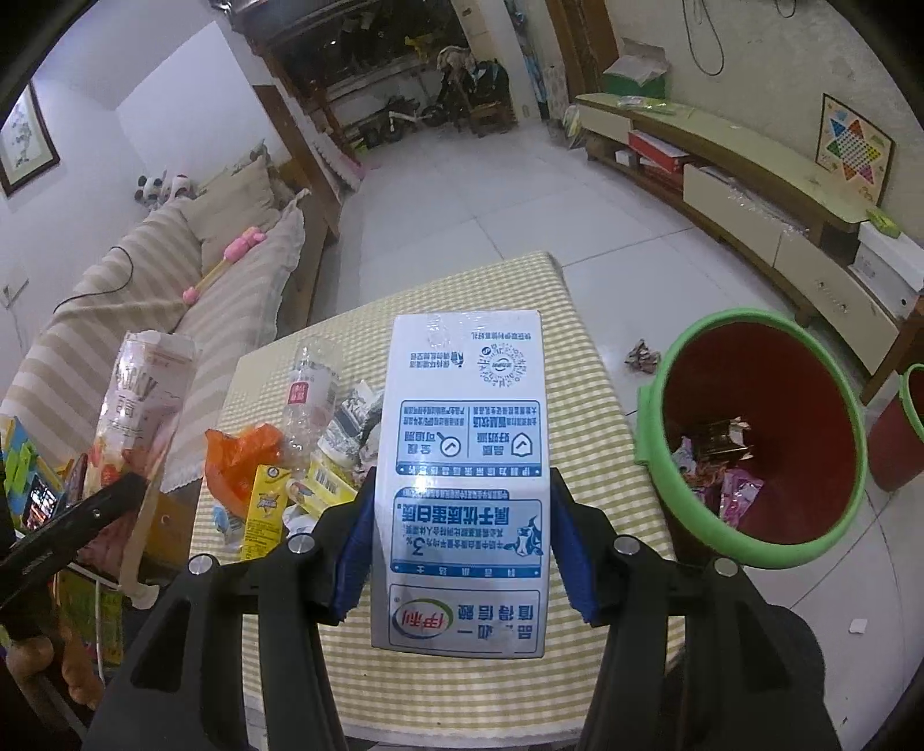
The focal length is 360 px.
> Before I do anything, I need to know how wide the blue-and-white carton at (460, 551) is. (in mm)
about 50 mm
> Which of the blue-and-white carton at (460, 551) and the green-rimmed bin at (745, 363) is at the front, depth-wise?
the blue-and-white carton
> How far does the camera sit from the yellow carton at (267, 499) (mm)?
about 277 mm
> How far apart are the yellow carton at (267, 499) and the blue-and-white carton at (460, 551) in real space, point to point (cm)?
about 26.3 cm
